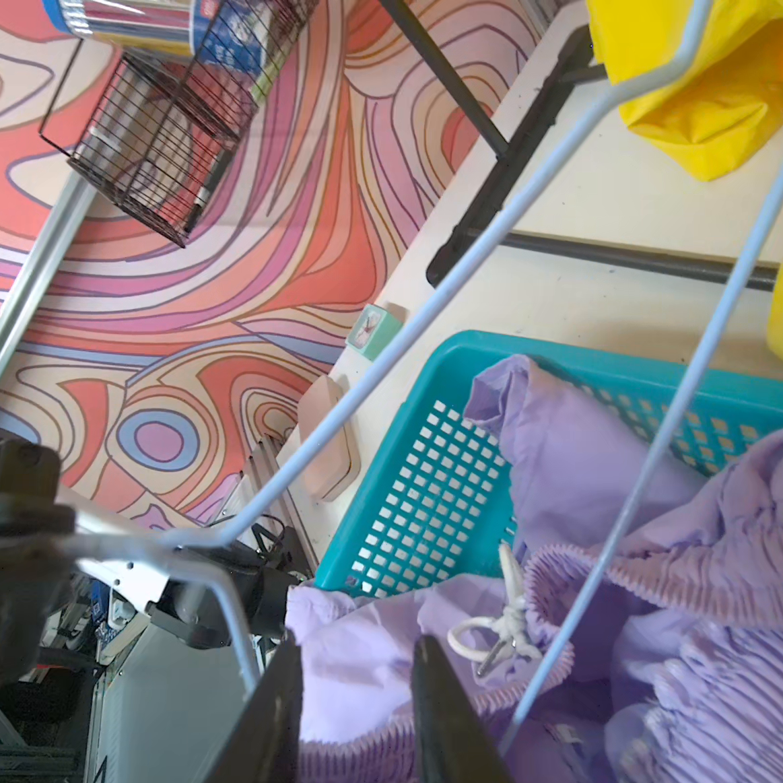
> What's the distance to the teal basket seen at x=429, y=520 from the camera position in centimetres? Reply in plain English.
About 34.9 cm.
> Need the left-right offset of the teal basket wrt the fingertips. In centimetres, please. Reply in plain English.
From here, 5.1 cm right.
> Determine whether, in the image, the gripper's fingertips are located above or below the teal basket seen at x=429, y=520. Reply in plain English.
The gripper's fingertips appear below the teal basket seen at x=429, y=520 in the image.
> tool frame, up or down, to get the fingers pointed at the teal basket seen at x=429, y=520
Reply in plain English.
Go down.
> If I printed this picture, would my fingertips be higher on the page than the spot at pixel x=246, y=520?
No.
